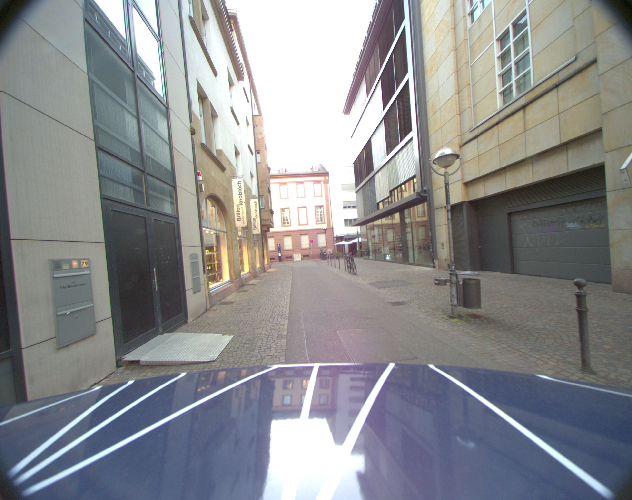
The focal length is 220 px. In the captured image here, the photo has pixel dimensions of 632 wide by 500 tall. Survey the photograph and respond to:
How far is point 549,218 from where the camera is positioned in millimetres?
6981

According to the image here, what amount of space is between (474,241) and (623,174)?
487 centimetres

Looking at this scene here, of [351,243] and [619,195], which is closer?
[619,195]

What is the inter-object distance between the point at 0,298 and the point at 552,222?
37.3ft

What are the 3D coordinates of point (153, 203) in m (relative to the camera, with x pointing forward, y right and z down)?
(4.77, -3.51, -1.04)

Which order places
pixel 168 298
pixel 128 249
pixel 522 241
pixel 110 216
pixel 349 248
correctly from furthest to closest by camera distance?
pixel 349 248
pixel 522 241
pixel 168 298
pixel 128 249
pixel 110 216

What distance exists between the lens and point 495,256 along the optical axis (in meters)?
8.96

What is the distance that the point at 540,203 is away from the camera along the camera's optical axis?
23.2 feet

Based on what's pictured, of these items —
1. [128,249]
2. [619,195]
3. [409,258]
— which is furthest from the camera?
[409,258]

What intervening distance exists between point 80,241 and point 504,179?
11.0 metres

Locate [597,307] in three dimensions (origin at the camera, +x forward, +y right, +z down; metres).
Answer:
(4.82, 6.08, 1.18)

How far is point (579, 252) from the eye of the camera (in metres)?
6.30

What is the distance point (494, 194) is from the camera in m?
8.23

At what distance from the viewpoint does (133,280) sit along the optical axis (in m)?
3.58

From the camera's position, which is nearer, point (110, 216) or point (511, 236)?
point (110, 216)

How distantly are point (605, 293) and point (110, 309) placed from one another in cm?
1046

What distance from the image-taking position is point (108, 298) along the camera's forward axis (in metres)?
3.02

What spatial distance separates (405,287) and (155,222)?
8080mm

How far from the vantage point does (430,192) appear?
37.4 feet

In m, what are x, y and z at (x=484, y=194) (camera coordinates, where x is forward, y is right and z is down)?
(8.65, 6.52, -2.26)

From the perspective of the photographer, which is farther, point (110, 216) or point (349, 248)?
point (349, 248)

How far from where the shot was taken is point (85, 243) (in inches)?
109

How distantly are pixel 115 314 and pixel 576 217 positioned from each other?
427 inches
